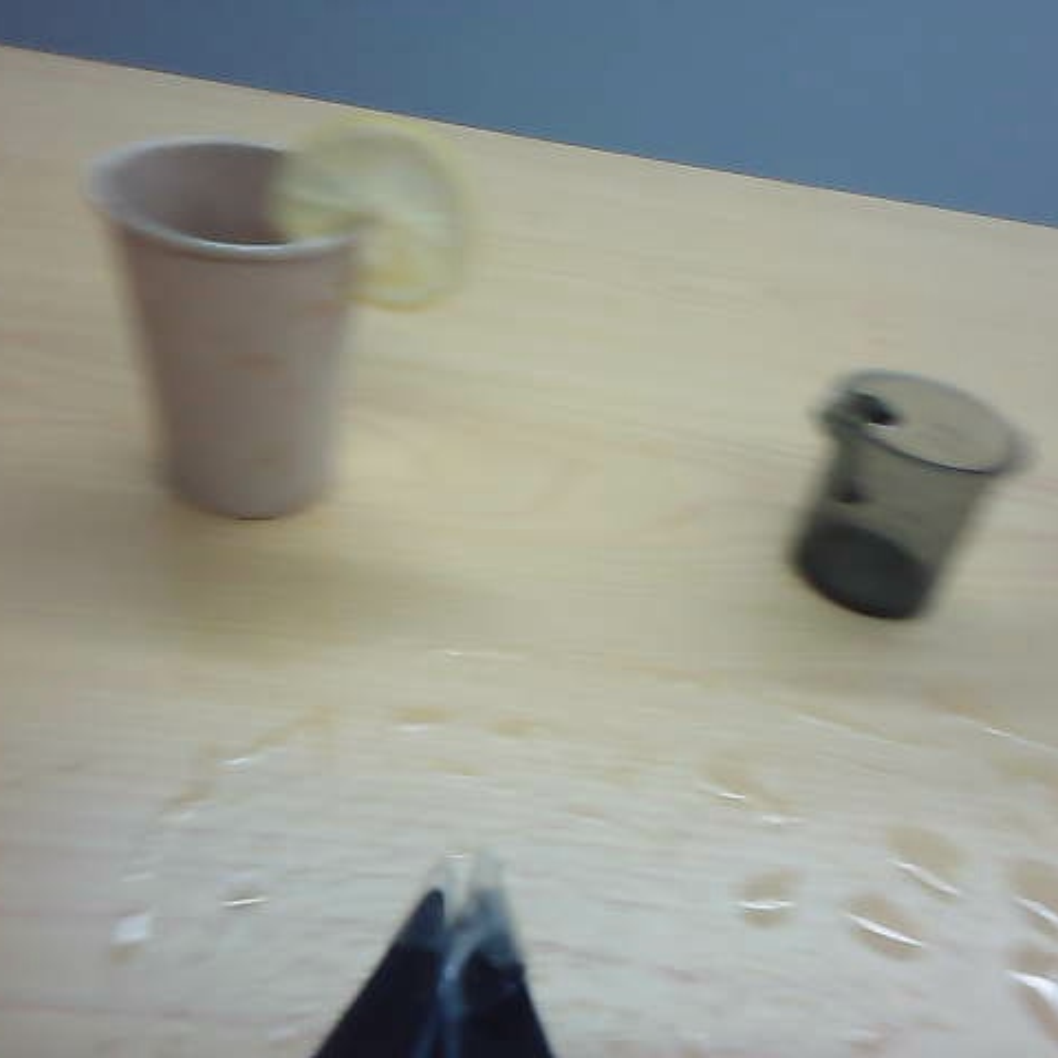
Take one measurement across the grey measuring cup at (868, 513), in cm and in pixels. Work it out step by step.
Real span: about 8.2 cm
Edge pixels: (817, 590), (953, 389)
Apparent span = sqrt((953 - 817)^2 + (590 - 389)^2) = 243 px
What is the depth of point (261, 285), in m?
0.254
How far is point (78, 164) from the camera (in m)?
0.500
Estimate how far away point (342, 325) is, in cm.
28.1
